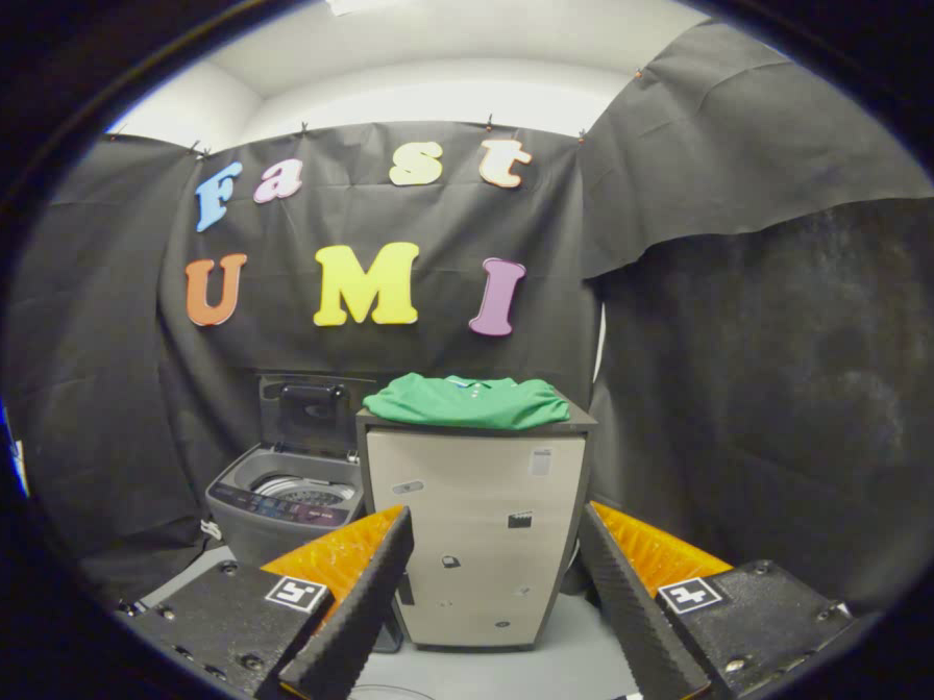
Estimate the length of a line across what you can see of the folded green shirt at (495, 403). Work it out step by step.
Actual span ~ 34.4 cm
Edge pixels: (365, 397), (569, 407)
Span in pixels = sqrt((569 - 365)**2 + (407 - 397)**2) = 204 px
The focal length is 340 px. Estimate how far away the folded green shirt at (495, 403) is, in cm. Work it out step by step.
Distance = focal length * actual span / span in pixels = 340 * 34.4 / 204 = 57.3 cm
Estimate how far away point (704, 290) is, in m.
0.62
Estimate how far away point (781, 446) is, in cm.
43.2
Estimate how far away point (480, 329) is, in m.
1.11
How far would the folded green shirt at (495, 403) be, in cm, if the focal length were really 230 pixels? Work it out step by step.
Distance = focal length * actual span / span in pixels = 230 * 34.4 / 204 = 38.8 cm
